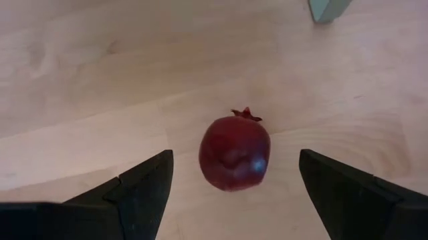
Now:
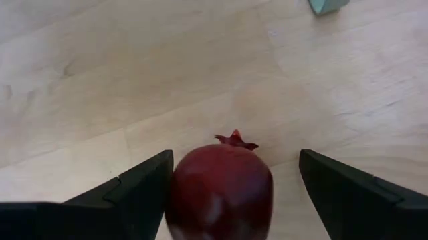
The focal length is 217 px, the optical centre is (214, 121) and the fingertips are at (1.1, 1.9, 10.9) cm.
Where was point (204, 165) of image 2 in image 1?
[226, 128]
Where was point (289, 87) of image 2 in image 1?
[288, 78]
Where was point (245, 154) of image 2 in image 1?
[253, 124]
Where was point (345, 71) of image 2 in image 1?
[330, 69]
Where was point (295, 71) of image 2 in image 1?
[294, 65]
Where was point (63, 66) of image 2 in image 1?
[107, 44]
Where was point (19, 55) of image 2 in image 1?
[68, 31]
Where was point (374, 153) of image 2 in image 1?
[344, 130]
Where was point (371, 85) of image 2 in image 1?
[346, 81]
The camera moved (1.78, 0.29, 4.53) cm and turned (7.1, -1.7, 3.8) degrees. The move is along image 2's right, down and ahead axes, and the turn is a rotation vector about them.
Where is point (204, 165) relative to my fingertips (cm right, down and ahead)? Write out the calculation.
In image 1: (226, 128)
Lens distortion: small
Corrected for the turn = (226, 128) rotated by (-7.1, 1.7, -3.8) degrees = (234, 154)
Parallax in x = 234 - 204 = 30 px
Pixels from centre = 234 - 214 = 20 px
Depth = (focal length * move right - pixels from centre * move ahead) / parallax = (217 * 1.78 - 20 * 4.53) / 30 = (386.26 - 90.6) / 30 = 295.66 / 30 = 9.9 cm
Right of the camera = (x - centre x) * depth / focal length = (204 - 214) * 9.9 / 217 = -0.5 cm
Down from the camera = (y - centre y) * depth / focal length = (165 - 121) * 9.9 / 217 = 2.0 cm
From the fingertips = (right, down, depth) - fingertips = (-0.5, 2.0, 9.9) - (1.1, 1.9, 10.9) = (-1.6, 0.1, -1.0) cm
Between the fingers? yes
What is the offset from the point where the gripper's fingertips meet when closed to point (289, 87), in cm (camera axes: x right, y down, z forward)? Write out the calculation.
In image 1: (288, 78)
Lens distortion: small
Corrected for the turn = (288, 78) rotated by (-7.1, 1.7, -3.8) degrees = (292, 100)
Parallax in y = 100 - 87 = 13 px
Pixels from centre = 100 - 121 = -21 px
Depth = (focal length * move down - pixels from centre * move ahead) / parallax = (217 * 0.29 - (-21) * 4.53) / 13 = (62.93 - (-95.13)) / 13 = 158.06 / 13 = 12.2 cm
Right of the camera = (x - centre x) * depth / focal length = (289 - 214) * 12.2 / 217 = 4.2 cm
Down from the camera = (y - centre y) * depth / focal length = (87 - 121) * 12.2 / 217 = -1.9 cm
From the fingertips = (right, down, depth) - fingertips = (4.2, -1.9, 12.2) - (1.1, 1.9, 10.9) = (3.1, -3.8, 1.3) cm
Between the fingers? no
